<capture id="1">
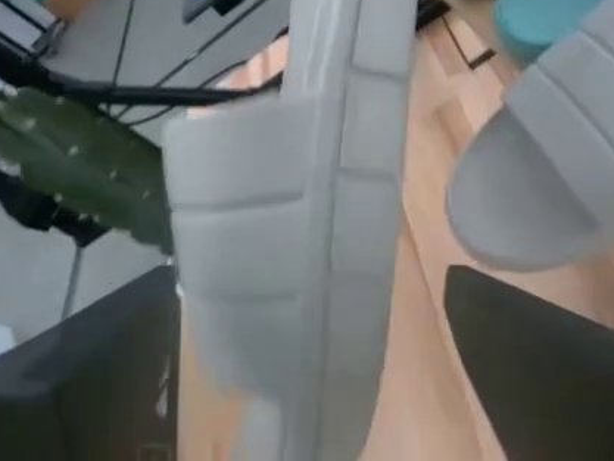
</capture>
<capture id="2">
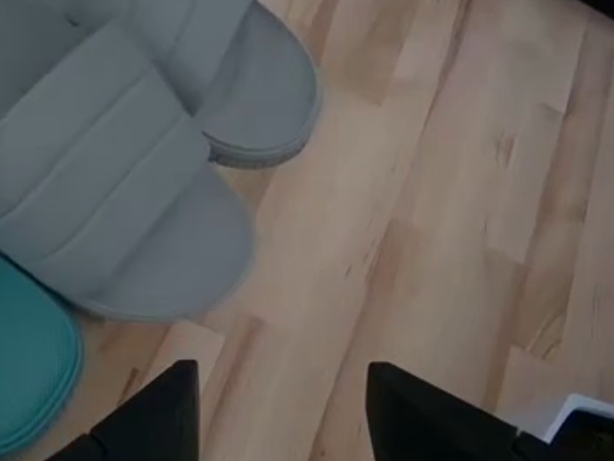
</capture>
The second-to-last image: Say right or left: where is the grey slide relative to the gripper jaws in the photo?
Right.
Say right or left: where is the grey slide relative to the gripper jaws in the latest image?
Left.
